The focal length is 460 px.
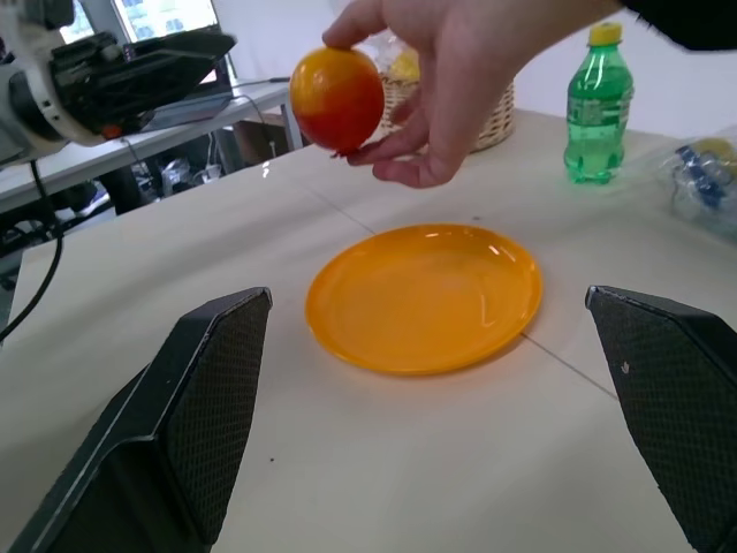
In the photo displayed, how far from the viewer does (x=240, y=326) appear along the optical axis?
82mm

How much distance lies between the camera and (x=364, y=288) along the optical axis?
42.8 cm

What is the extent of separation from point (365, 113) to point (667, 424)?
0.872 ft

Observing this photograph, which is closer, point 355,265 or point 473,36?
point 473,36

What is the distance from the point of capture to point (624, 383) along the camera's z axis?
9.0cm

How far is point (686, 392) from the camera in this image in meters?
0.071

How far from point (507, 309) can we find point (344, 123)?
0.191m

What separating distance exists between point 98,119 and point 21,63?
0.179 feet

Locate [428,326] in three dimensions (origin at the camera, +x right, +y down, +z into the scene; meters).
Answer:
(0.054, 0.042, 0.368)

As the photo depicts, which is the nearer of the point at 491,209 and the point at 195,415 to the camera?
the point at 195,415

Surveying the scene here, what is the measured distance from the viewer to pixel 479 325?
14.05 inches

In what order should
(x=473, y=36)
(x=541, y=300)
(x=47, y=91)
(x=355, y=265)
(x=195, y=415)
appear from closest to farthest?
(x=195, y=415) → (x=473, y=36) → (x=47, y=91) → (x=541, y=300) → (x=355, y=265)

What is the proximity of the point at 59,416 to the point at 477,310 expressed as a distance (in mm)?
351

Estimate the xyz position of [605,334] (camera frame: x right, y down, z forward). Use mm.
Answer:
(53, 13, 98)

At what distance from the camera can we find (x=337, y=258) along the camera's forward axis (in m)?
0.453

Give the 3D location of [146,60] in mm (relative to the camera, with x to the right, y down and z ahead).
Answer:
(-137, -136, 287)

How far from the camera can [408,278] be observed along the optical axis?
0.430m

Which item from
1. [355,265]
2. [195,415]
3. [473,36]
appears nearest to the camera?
[195,415]

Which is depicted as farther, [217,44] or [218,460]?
[217,44]

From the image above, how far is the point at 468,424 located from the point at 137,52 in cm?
31.8

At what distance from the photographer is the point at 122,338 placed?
439mm

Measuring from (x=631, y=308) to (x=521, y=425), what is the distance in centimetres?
22.0

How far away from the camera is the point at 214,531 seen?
6.8 cm
